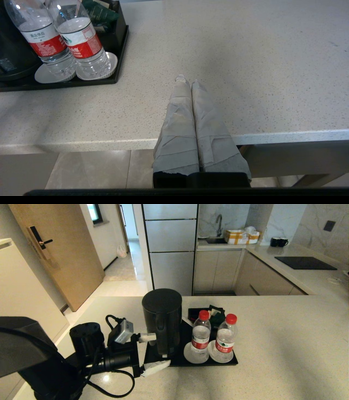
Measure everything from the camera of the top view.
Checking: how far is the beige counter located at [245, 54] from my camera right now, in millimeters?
The camera is 398 millimeters from the beige counter located at [245, 54].

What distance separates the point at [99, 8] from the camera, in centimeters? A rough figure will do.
About 41 centimeters.

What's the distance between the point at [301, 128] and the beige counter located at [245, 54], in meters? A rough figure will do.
It's about 0.19 meters.

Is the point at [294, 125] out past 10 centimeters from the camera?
yes

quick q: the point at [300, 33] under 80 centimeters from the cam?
yes

